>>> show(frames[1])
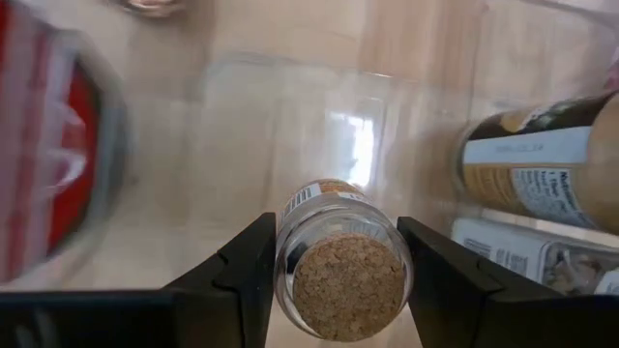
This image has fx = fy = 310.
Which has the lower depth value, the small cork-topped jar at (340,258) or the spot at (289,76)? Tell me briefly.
The small cork-topped jar at (340,258), it seems.
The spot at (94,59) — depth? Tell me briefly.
17.6 cm.
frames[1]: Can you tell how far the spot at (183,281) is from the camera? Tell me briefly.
About 6.1 cm.
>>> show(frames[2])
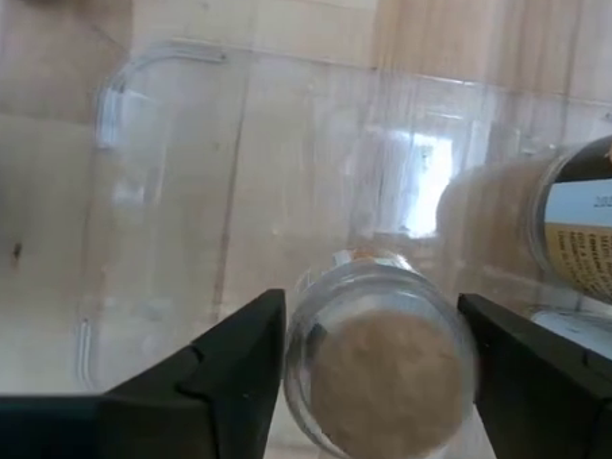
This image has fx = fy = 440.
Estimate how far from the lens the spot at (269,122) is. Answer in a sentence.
The spot at (269,122) sits about 16.5 cm away.
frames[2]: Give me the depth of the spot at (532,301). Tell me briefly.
Estimated at 16.6 cm.
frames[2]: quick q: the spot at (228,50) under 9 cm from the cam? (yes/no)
No.
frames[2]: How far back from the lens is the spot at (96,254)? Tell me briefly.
Roughly 16.9 cm from the viewpoint.
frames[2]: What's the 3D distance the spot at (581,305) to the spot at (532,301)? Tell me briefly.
Somewhere around 1.9 cm.
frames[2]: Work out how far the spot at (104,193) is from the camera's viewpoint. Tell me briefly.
Estimated at 16.7 cm.
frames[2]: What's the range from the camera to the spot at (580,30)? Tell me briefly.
Estimated at 16.1 cm.
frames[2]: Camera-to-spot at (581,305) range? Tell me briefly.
Looks like 16.5 cm.
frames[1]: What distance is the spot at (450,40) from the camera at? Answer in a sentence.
It's 20.1 cm away.
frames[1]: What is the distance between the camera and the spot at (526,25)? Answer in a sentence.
It's about 20.7 cm away.
